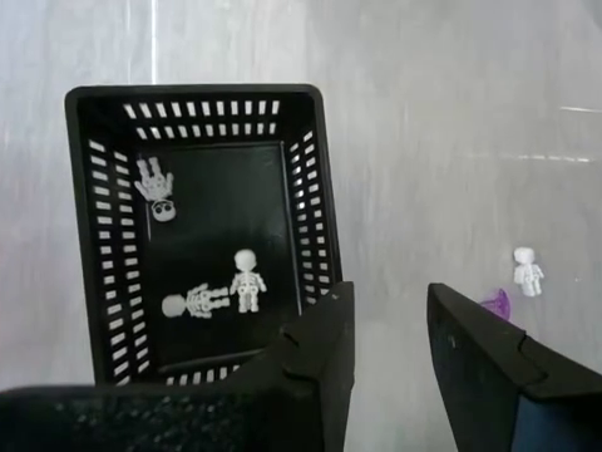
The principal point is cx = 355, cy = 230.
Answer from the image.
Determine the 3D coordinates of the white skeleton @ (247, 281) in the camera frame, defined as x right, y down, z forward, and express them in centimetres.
-6.1, 2.9, 22.8
